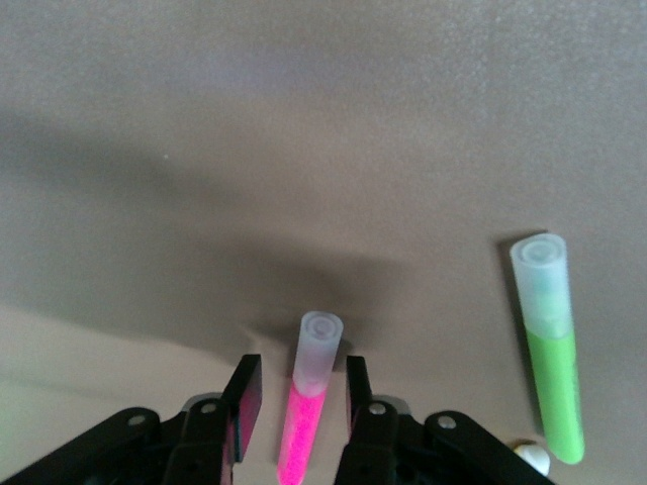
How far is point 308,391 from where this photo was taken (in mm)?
157

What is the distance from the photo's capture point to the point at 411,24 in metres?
0.089

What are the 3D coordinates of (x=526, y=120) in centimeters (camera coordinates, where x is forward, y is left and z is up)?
(10.0, -5.1, 3.2)

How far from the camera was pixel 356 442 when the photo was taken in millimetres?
96

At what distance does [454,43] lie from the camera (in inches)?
3.56

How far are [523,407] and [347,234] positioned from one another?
0.123 m

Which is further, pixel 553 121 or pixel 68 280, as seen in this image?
pixel 68 280

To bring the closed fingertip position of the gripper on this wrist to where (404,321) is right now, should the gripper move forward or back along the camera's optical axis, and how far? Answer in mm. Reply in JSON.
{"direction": "back", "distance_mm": 18}

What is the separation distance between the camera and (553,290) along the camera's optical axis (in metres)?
0.120

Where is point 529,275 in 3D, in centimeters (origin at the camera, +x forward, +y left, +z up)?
(11.9, -6.2, -0.9)

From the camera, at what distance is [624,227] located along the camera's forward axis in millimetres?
117

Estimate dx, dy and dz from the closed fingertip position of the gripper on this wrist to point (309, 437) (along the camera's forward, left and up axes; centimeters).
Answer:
(1.3, -0.3, -2.4)

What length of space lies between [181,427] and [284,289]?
2.11 inches

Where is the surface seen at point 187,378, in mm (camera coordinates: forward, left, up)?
(176, 63, -60)

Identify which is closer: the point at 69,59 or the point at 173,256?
the point at 69,59

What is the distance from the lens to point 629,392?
164 millimetres

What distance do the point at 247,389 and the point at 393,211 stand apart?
0.080 metres

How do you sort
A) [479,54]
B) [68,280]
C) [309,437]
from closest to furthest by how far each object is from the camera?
[479,54]
[68,280]
[309,437]

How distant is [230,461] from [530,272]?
10.7 centimetres

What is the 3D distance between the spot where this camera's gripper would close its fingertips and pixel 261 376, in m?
0.019

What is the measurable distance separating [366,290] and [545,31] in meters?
0.089

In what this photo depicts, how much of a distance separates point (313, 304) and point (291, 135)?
6.4 centimetres

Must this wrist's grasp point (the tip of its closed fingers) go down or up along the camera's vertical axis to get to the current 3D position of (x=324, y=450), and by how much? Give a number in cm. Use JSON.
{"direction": "down", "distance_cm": 4.7}

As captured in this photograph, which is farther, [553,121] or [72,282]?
[72,282]

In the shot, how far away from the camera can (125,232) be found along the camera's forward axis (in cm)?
12.9

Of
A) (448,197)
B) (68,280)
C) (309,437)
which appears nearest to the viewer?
(448,197)

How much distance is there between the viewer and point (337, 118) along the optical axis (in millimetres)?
103
